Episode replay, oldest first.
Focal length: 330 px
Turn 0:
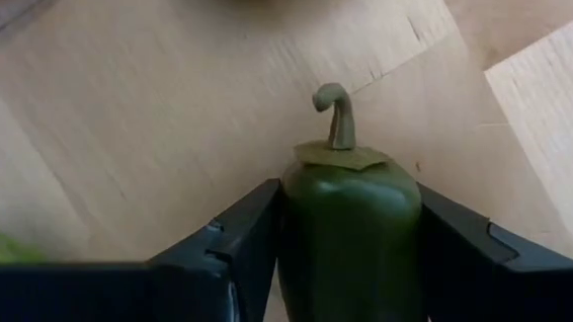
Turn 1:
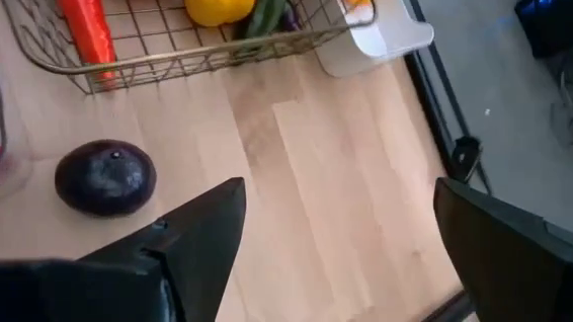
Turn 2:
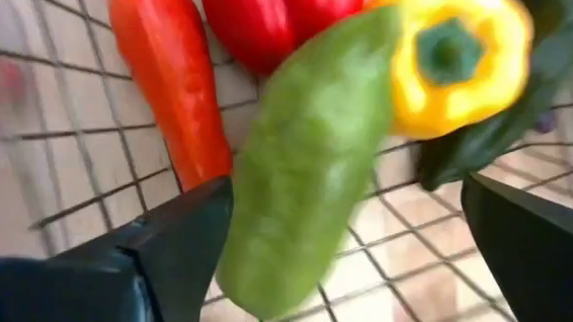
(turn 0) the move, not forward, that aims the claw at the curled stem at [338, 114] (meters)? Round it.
0.00 m to the left, then 0.03 m up
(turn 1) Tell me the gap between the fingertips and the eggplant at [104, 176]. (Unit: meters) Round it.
0.22 m
